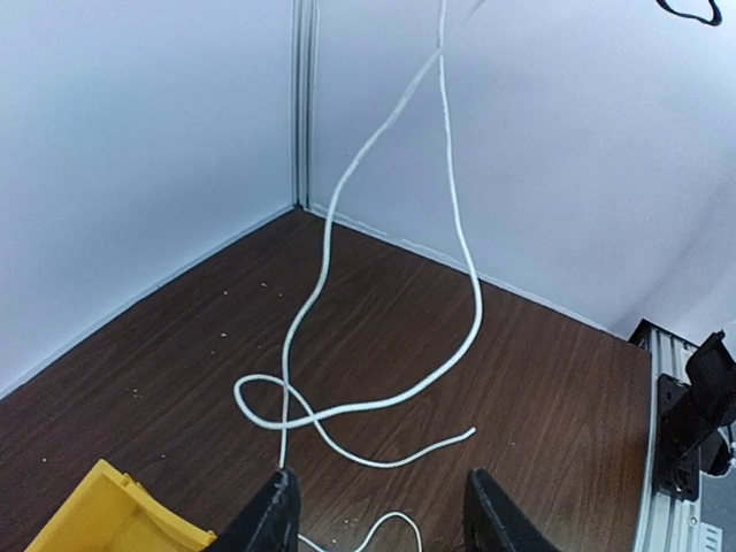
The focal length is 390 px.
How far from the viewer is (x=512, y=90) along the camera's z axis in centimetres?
48.6

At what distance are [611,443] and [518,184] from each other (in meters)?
0.39

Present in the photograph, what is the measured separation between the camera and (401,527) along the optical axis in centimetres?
30.3

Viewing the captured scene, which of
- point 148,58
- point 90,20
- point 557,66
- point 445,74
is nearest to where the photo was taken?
point 90,20

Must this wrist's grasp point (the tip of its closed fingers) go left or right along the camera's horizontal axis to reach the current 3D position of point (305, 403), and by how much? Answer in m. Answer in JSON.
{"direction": "left", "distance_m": 0.080}

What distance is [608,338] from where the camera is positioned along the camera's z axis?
520 millimetres

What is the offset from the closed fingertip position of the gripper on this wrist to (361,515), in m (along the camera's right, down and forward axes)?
(-0.016, 0.154, 0.217)

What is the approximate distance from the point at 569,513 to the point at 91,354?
59.8cm

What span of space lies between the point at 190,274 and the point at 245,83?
0.33 metres

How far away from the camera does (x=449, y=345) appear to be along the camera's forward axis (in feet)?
1.61

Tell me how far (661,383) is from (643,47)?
45.7cm

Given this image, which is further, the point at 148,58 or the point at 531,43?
the point at 531,43

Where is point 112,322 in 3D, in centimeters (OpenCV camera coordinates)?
(-38.0, 5.1, 46.3)

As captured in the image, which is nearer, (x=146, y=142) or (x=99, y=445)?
(x=99, y=445)

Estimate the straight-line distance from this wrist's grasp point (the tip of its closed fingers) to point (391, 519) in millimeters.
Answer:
268

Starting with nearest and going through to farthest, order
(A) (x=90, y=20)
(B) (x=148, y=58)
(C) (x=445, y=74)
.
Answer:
1. (A) (x=90, y=20)
2. (B) (x=148, y=58)
3. (C) (x=445, y=74)

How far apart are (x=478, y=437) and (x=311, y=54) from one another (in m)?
0.67

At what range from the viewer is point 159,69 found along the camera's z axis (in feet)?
1.36

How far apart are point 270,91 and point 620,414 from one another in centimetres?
74.0

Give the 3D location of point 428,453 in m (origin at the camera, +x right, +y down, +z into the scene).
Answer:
(0.051, 0.169, 0.367)

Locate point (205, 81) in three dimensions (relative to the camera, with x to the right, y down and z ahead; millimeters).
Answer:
(-260, -310, 488)

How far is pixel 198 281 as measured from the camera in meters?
0.55

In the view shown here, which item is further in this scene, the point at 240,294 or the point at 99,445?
the point at 240,294

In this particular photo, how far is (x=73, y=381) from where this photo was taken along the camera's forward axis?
0.38 meters

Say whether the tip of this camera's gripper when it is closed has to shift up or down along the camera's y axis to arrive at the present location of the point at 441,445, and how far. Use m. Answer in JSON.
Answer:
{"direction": "down", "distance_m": 0.111}

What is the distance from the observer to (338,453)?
0.36 meters

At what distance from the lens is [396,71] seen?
0.56 m
